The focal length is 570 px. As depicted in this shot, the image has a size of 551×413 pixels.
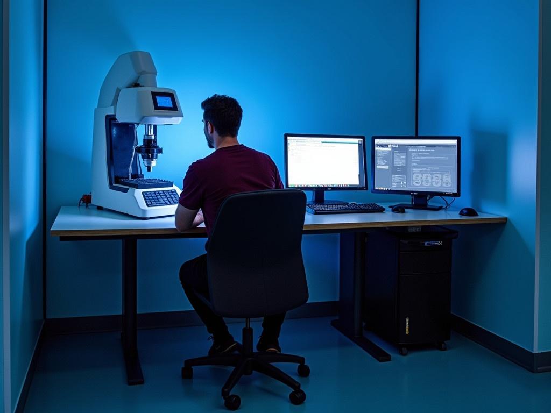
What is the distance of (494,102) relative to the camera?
9.64 ft

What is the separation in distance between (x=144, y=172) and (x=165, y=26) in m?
0.83

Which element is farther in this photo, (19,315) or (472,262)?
(472,262)

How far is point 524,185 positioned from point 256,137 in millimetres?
1493

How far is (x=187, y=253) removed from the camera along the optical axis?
337cm

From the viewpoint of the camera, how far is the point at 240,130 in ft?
11.0

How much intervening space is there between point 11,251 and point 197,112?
1.53 m

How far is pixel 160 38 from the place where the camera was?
10.5 ft

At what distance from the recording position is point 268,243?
2.19m

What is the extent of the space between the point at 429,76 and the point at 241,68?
3.82 ft

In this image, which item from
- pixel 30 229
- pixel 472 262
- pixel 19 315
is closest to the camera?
pixel 19 315

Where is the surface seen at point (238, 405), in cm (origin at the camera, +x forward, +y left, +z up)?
(227, 15, -79)

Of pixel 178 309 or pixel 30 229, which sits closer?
pixel 30 229

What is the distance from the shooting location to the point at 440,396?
7.95ft

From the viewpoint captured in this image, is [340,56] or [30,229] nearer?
[30,229]

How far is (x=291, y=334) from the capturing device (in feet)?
10.6

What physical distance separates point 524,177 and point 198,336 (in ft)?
6.18

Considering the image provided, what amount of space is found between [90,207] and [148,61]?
0.83m

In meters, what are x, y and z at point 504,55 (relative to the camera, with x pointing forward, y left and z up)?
(2.84, -1.14, 0.75)

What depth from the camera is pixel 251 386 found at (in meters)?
2.50

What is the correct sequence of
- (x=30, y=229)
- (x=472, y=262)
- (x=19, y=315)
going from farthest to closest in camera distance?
(x=472, y=262) > (x=30, y=229) > (x=19, y=315)

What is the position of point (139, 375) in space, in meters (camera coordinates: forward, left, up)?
(2.56, 0.61, -0.76)

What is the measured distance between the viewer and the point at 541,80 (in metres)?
2.62
